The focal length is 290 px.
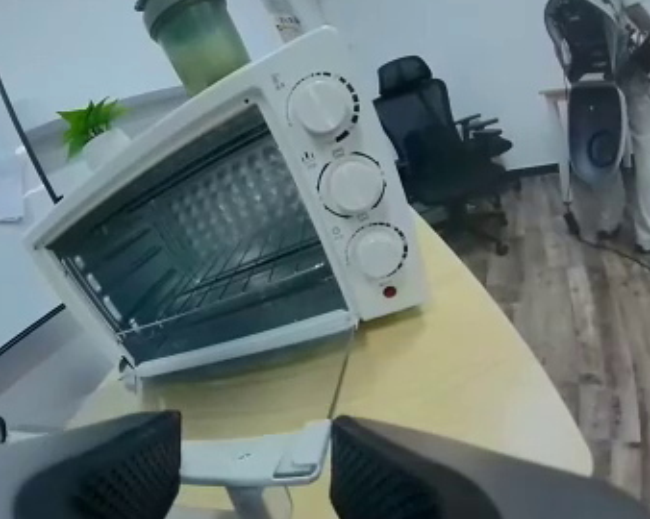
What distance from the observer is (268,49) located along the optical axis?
183.9 cm

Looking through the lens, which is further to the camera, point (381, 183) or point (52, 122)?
point (52, 122)

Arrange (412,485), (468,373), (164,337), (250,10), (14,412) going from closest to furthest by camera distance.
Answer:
(412,485) → (468,373) → (164,337) → (14,412) → (250,10)

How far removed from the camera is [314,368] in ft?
0.940

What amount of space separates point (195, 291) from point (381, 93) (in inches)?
72.93

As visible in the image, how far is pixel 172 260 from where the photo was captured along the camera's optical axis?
51.0 centimetres

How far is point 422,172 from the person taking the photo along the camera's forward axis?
1964 millimetres

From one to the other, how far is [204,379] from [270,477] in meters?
0.290

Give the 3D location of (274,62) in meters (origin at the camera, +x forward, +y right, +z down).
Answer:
(0.190, -0.032, -0.147)

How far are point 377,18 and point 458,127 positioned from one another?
4.177 ft

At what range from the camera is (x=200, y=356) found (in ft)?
1.050

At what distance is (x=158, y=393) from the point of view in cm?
32.8

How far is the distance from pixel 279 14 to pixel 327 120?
2.669 meters

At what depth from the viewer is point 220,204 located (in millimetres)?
491

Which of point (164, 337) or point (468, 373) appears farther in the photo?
point (164, 337)

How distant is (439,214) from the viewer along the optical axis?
1.916 m

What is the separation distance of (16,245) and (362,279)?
1.009 metres

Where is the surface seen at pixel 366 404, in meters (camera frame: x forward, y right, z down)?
(0.230, 0.038, 0.120)

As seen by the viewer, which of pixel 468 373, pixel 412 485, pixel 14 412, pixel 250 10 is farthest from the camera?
pixel 250 10

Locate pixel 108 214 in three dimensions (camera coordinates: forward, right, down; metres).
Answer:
(0.297, -0.267, -0.060)

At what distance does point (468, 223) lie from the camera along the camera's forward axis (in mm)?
1891

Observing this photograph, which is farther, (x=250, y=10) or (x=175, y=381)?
(x=250, y=10)

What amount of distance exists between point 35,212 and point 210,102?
0.916 m
